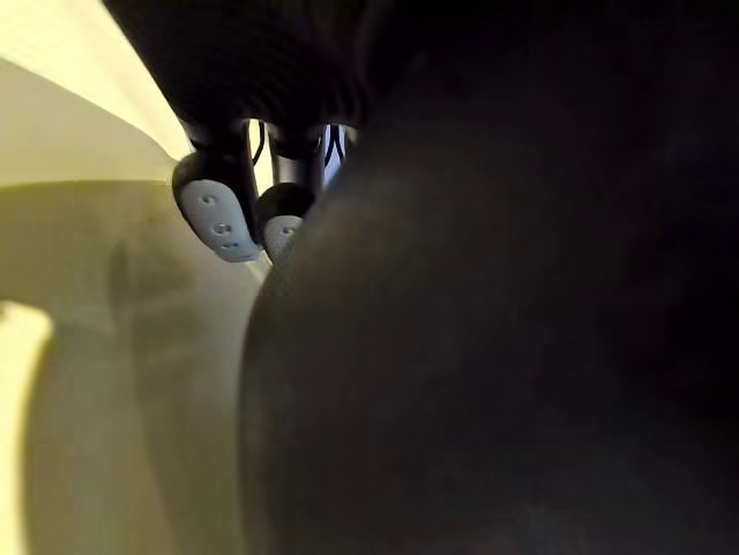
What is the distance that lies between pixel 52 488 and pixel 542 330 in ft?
0.50

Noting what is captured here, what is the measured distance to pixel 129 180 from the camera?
6.06 inches

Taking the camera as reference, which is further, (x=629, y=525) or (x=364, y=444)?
(x=364, y=444)

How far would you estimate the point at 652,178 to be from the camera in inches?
1.81

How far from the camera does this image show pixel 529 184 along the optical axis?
0.05 meters

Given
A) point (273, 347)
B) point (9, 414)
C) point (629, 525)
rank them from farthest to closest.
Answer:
point (9, 414)
point (273, 347)
point (629, 525)

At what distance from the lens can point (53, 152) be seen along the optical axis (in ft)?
0.42

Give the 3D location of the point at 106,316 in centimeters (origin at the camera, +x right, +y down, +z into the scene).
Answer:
(-10.7, 1.1, 13.7)

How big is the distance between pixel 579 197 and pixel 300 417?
66 millimetres

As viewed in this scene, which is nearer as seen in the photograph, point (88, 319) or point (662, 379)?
point (662, 379)

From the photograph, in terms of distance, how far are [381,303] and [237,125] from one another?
0.198ft

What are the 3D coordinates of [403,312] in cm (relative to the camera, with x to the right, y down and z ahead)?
(0.4, 0.4, 6.1)

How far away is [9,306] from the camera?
11.0cm

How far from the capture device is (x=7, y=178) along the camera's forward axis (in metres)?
0.12

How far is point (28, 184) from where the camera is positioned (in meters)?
0.12

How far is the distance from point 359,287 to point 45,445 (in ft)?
0.41

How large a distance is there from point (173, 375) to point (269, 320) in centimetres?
10.0

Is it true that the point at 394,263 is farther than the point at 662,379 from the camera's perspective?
Yes

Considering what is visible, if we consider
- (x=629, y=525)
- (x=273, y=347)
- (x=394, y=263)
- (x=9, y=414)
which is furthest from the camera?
(x=9, y=414)

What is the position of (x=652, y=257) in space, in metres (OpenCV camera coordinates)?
(0.035, -0.004, 0.044)

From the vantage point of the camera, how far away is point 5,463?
102mm

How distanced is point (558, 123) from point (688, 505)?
5.2 cm

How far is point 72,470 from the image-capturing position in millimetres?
116
